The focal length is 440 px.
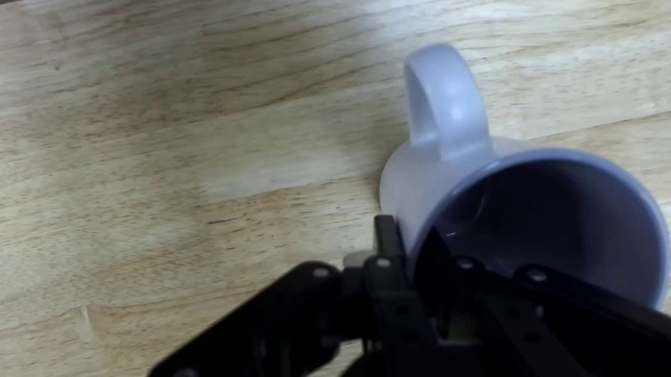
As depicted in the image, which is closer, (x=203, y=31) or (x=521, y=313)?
(x=521, y=313)

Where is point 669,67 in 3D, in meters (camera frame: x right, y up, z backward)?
(0.186, 0.067, -0.248)

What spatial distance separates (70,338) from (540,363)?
1.024ft

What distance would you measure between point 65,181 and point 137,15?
112 millimetres

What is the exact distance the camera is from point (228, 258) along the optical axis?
277 mm

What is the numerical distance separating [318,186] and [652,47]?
0.661 ft

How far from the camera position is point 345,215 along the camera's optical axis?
10.61 inches

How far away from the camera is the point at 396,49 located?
0.817ft

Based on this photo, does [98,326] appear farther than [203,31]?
Yes

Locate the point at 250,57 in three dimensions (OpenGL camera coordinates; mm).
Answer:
(-49, 75, -251)

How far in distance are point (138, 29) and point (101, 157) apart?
0.08 metres

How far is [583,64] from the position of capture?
0.25 m

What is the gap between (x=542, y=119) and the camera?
0.838ft

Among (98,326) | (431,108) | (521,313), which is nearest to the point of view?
(521,313)

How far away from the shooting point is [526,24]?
245 millimetres

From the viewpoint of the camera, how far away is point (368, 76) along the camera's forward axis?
25.2cm

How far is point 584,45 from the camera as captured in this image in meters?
0.25

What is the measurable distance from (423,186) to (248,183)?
0.14 meters

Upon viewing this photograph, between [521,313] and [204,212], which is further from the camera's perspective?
[204,212]

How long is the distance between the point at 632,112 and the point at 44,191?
1.168ft

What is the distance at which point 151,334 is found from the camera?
290 mm

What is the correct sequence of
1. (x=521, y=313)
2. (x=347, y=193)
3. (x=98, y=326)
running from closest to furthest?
(x=521, y=313)
(x=347, y=193)
(x=98, y=326)

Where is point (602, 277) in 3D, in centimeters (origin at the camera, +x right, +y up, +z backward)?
(10.1, -3.4, -16.7)
